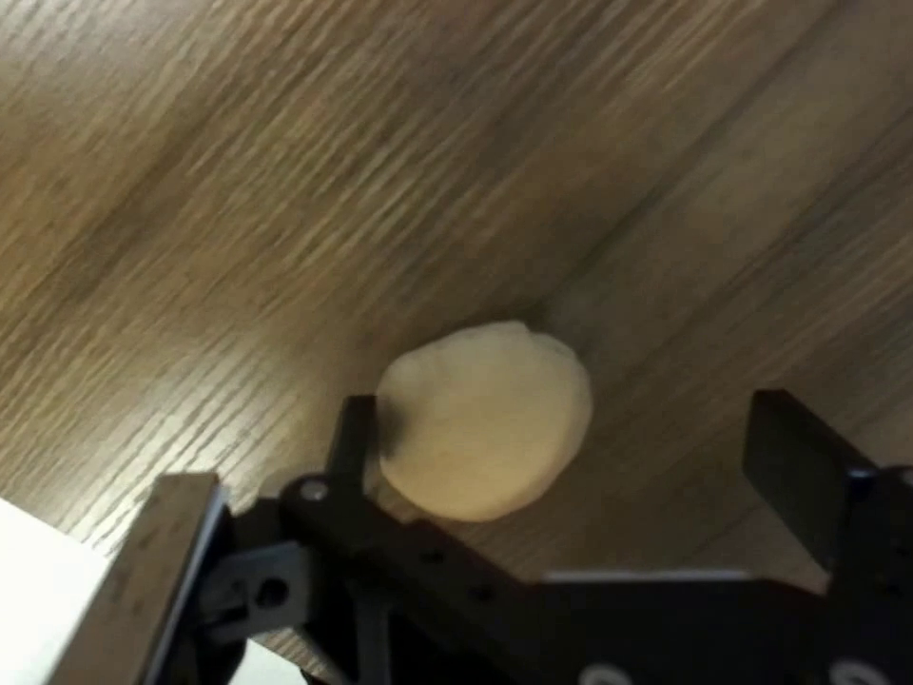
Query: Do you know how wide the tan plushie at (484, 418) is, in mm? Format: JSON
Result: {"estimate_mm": 52}
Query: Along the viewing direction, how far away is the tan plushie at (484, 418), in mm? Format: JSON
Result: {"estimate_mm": 153}
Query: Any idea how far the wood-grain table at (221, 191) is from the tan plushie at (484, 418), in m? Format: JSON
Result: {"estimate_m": 0.077}
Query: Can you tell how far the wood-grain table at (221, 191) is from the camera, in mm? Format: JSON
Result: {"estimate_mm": 154}
